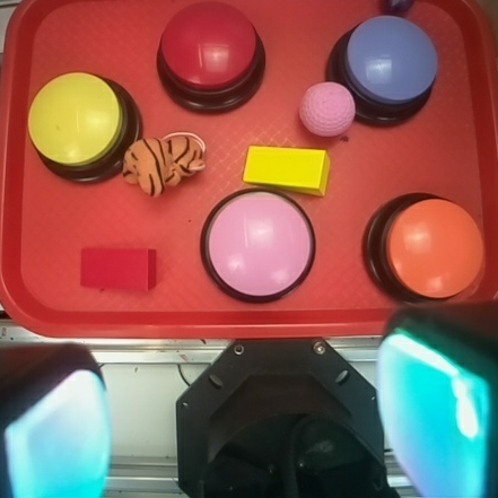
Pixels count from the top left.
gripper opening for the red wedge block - 0.031 metres
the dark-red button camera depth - 0.268 metres
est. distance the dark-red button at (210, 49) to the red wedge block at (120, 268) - 0.174 metres
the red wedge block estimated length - 0.060 metres
